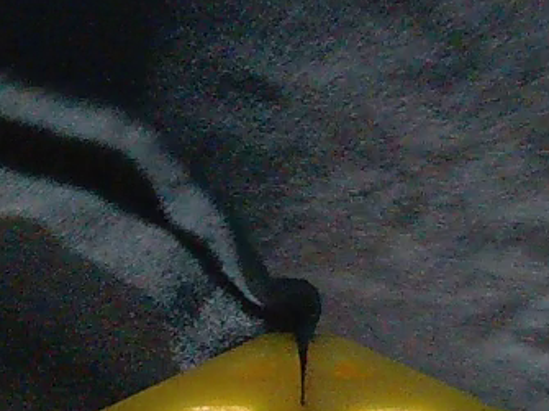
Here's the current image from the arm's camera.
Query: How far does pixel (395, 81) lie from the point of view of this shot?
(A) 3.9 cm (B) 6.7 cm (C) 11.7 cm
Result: (C)
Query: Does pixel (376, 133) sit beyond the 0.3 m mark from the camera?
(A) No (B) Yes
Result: (A)
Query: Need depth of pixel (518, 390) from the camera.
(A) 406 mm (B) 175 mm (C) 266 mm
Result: (B)
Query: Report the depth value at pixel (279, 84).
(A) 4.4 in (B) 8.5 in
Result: (A)
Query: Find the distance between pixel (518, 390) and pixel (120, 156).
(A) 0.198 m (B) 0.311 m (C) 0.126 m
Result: (C)
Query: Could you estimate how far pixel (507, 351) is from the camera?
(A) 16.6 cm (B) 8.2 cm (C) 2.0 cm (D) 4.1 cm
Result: (A)
